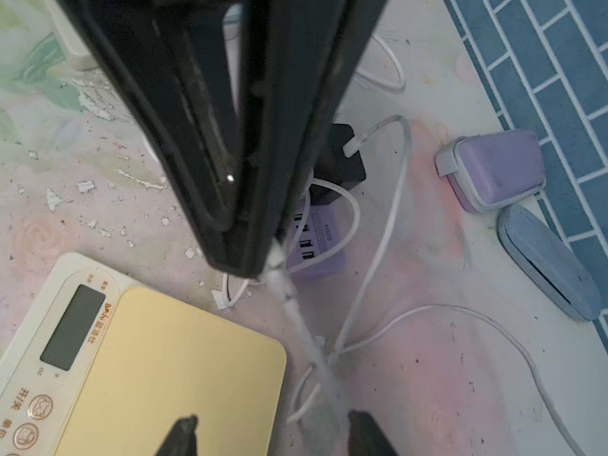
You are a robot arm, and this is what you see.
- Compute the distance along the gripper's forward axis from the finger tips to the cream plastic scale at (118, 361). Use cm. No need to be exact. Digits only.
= 12
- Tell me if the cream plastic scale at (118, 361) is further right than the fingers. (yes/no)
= No.
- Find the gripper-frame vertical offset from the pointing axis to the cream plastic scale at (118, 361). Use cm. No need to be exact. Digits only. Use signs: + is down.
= 11
